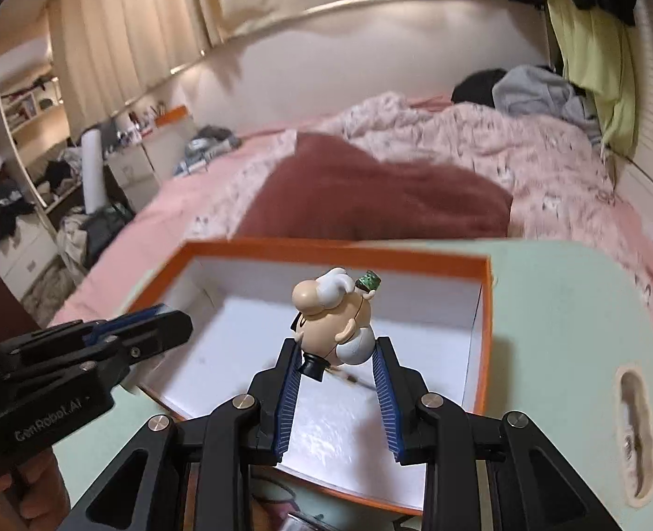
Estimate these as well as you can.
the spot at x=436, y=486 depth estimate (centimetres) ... 4.4
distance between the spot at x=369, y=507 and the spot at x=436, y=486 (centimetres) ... 10.7
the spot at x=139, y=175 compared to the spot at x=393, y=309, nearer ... spot at x=393, y=309
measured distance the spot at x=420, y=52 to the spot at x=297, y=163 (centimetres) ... 103.2
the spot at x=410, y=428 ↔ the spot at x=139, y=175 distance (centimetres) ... 164.3
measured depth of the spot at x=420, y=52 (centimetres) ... 91.7
